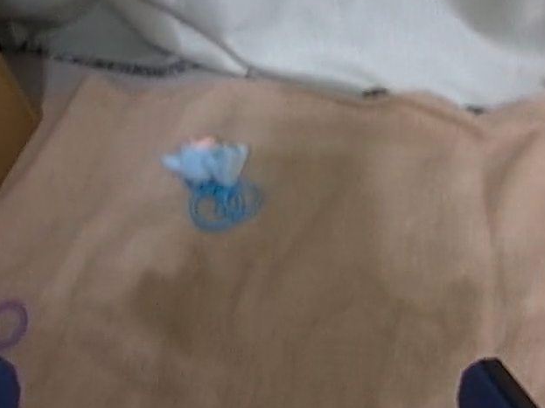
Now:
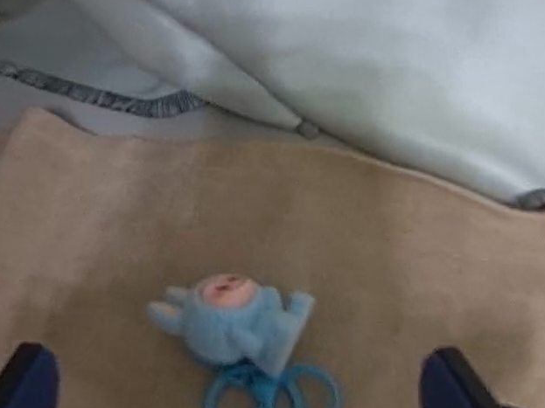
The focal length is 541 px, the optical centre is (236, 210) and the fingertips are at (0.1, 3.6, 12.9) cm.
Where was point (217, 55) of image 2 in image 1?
[198, 35]
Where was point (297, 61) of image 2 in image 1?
[243, 34]
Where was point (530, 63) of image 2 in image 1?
[381, 23]
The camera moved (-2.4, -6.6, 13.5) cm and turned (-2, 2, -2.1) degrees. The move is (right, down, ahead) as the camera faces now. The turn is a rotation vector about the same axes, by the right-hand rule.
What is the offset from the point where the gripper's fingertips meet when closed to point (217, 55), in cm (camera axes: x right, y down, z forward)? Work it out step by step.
In image 1: (198, 35)
Lens distortion: too large to triangulate
Estimated depth ~ 18.9 cm
Right of the camera ~ -0.7 cm
Down from the camera ~ -5.6 cm
Offset = (right, down, depth) - fingertips = (-0.7, -5.6, 18.9) - (0.1, 3.6, 12.9) = (-0.8, -9.2, 6.0) cm
Between the fingers? no
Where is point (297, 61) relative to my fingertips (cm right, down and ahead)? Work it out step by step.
In image 1: (243, 34)
Lens distortion: small
With the camera's turn undone = (243, 34) rotated by (2, -2, 2.1) degrees = (231, 13)
Parallax in x = 231 - 297 = -66 px
Pixels from centre = 231 - 236 = -5 px
Depth = (focal length * move right - pixels from centre * move ahead) / parallax = (541 * (-2.4) - (-5) * 13.5) / (-66) = (-1298.4 - (-67.5)) / (-66) = -1230.9 / (-66) = 18.7 cm
Right of the camera ~ 2.2 cm
Down from the camera ~ -5.3 cm
Offset = (right, down, depth) - fingertips = (2.2, -5.3, 18.7) - (0.1, 3.6, 12.9) = (2.1, -8.9, 5.8) cm
Between the fingers? no
